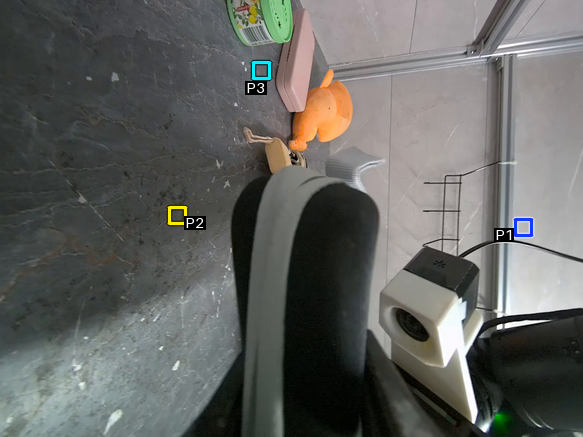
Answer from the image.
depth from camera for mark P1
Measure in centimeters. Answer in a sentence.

The distance between the lens and mark P1 is 59.9 cm.

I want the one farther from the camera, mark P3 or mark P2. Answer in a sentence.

Between mark P3 and mark P2, the more distant from the lens is mark P3.

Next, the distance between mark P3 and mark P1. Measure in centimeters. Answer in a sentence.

The actual distance between mark P3 and mark P1 is close to 73.6 cm.

